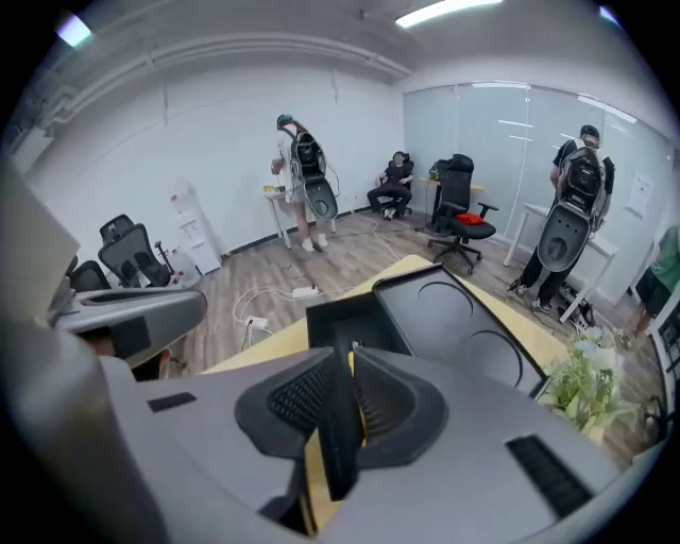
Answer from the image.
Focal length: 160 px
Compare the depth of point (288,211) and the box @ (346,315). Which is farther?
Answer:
point (288,211)
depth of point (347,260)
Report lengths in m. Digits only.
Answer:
1.717
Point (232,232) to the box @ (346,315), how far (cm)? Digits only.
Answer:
246.9
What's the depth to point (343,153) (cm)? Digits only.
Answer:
229.7
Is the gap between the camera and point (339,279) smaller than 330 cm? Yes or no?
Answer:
Yes
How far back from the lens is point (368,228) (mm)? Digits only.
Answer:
2359
